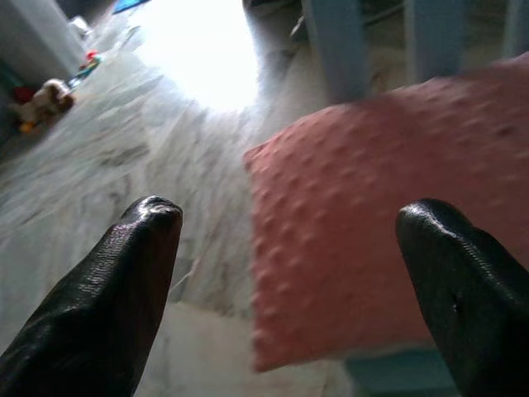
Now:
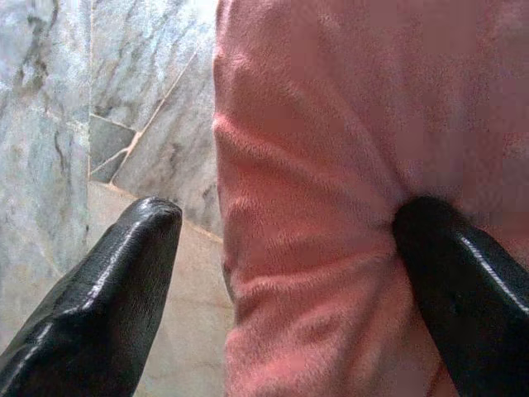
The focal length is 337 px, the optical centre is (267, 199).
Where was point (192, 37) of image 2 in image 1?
[225, 186]
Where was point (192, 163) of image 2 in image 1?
[239, 275]
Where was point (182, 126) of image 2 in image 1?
[227, 249]
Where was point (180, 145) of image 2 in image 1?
[228, 264]
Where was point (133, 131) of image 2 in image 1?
[192, 260]
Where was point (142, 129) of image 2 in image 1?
[198, 257]
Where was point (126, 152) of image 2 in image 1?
[189, 276]
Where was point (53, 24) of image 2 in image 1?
[127, 195]
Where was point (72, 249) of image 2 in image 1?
[156, 359]
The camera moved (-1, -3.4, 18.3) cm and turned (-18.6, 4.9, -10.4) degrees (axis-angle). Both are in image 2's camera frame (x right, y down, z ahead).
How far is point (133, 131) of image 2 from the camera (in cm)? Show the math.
In image 1: (192, 260)
Lens distortion: small
With the camera's turn undone = (192, 260) rotated by (18.6, -4.9, 10.4) degrees = (161, 133)
Shift in x = 161 − 133 = 28 px
Pixels from centre = 161 − 267 = -106 px
Depth = (focal length × move right − pixels from centre × move ahead) ÷ shift = (337 × (-1) − (-106) × 18.3) ÷ 28 = (-337 − (-1939.8)) ÷ 28 = 1602.8 ÷ 28 = 57.2 cm
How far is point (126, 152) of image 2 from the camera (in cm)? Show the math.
In image 1: (189, 276)
Lens distortion: small
With the camera's turn undone = (189, 276) rotated by (18.6, -4.9, 10.4) degrees = (156, 148)
Shift in x = 156 − 126 = 30 px
Pixels from centre = 156 − 267 = -111 px
Depth = (focal length × move right − pixels from centre × move ahead) ÷ shift = (337 × (-1) − (-111) × 18.3) ÷ 30 = (-337 − (-2031.3)) ÷ 30 = 1694.3 ÷ 30 = 56.5 cm
